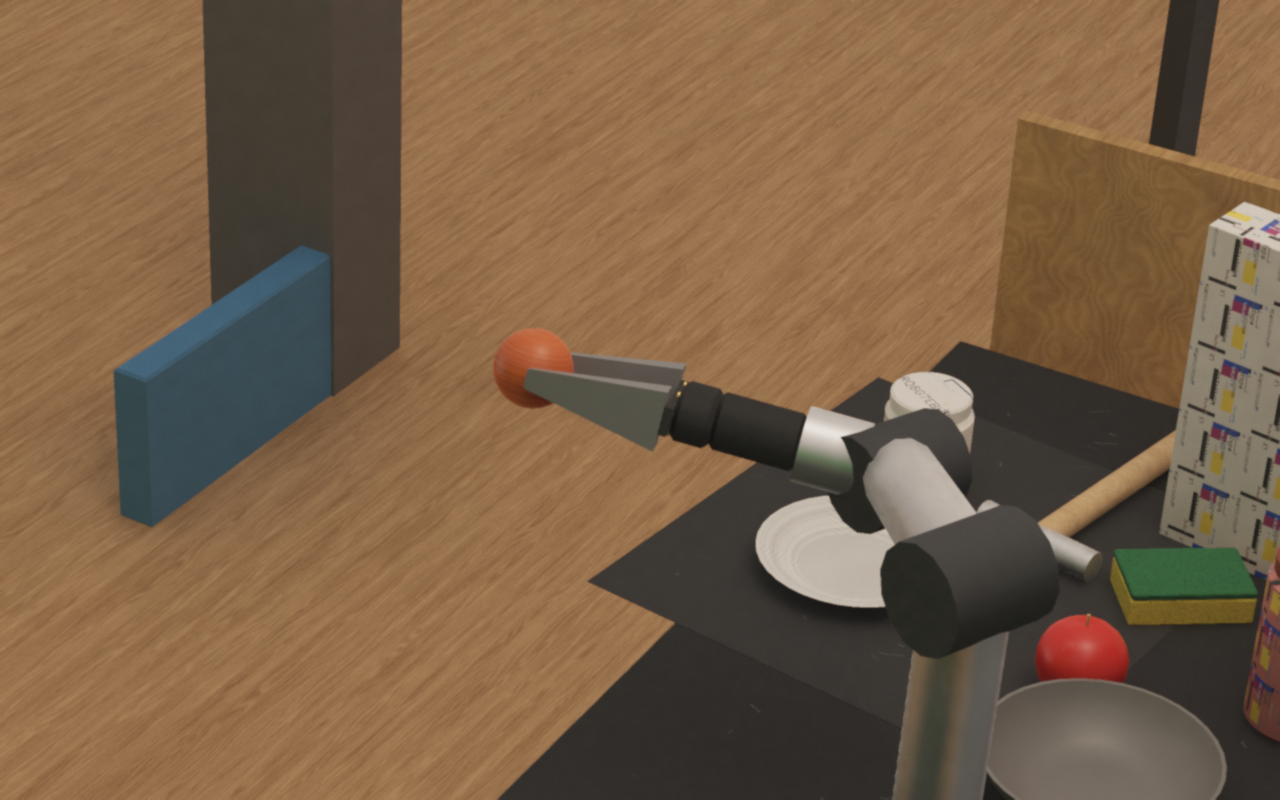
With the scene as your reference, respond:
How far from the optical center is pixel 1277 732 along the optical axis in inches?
89.16

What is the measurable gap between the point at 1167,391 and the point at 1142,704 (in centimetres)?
62.9

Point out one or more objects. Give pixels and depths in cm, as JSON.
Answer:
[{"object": "ball", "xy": [526, 357], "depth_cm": 209.7}]

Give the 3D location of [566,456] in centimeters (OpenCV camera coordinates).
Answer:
(-10.2, 7.8, 417.4)

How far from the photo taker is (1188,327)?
2.782m

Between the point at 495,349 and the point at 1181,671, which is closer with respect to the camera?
the point at 1181,671

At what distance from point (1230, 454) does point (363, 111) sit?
76.22 inches

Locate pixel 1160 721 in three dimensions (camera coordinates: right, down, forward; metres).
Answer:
(0.388, 0.240, 2.243)

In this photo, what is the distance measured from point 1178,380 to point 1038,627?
0.502 m

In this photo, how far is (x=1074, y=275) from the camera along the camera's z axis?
2820mm

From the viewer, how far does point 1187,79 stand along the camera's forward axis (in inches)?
139.08

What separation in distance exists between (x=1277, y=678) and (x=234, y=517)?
2031mm

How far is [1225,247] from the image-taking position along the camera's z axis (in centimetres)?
236.5

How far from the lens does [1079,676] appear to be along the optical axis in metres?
2.265

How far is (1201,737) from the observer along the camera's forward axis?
7.270 ft

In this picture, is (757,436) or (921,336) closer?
(757,436)

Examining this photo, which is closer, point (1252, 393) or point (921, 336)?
point (1252, 393)

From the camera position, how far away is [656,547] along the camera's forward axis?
246.3 centimetres
